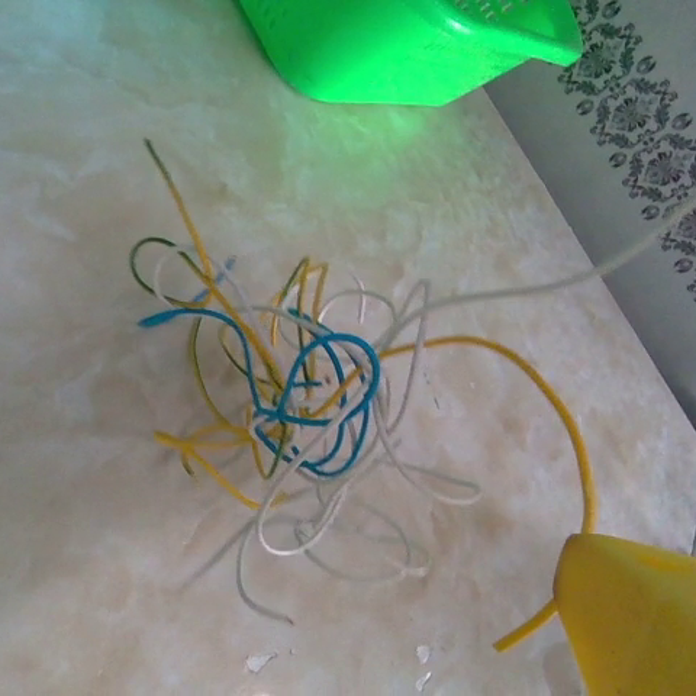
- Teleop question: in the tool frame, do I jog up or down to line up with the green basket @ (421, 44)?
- Up.
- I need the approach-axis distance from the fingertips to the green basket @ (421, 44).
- 9.7 inches.
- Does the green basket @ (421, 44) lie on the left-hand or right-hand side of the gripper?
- Right.
